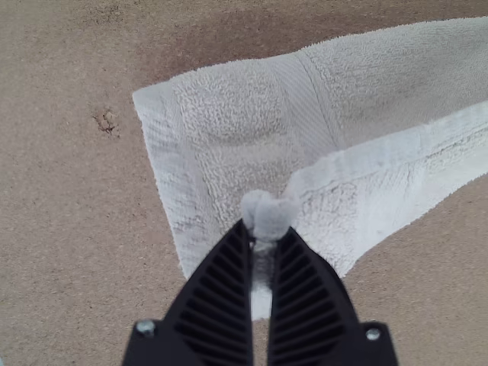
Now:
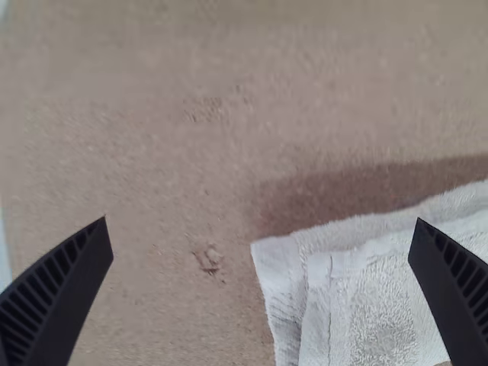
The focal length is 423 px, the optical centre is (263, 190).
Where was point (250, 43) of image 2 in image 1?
out of view
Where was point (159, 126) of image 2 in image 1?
[71, 29]
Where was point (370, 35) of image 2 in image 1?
out of view
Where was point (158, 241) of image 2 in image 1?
[68, 112]
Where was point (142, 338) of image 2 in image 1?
[54, 203]
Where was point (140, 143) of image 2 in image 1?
[58, 44]
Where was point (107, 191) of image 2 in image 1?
[32, 83]
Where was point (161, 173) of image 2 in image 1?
[71, 61]
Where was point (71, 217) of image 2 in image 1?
[5, 109]
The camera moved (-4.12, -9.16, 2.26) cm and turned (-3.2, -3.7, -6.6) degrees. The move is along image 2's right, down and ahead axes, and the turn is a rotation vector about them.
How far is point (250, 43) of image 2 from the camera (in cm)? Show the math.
Match in image 1: out of view, so can't triangulate
Estimated depth ≈ 19.1 cm
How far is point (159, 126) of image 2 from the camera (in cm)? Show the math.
Match in image 1: (71, 29)
Lens distortion: too large to triangulate
Estimated depth ≈ 19.0 cm
